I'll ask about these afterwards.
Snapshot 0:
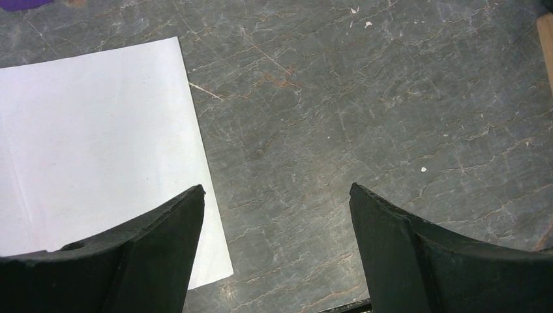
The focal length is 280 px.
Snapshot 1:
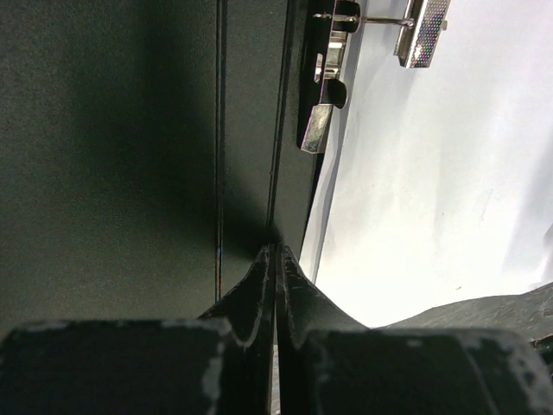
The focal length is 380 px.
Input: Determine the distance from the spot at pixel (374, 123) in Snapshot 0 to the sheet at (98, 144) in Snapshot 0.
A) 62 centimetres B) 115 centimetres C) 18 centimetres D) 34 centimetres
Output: D
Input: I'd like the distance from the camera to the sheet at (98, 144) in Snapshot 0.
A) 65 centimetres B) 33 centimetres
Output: B
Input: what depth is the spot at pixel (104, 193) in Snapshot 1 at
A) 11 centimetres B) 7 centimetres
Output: A
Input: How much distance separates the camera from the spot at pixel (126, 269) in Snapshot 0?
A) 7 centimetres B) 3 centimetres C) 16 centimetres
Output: A
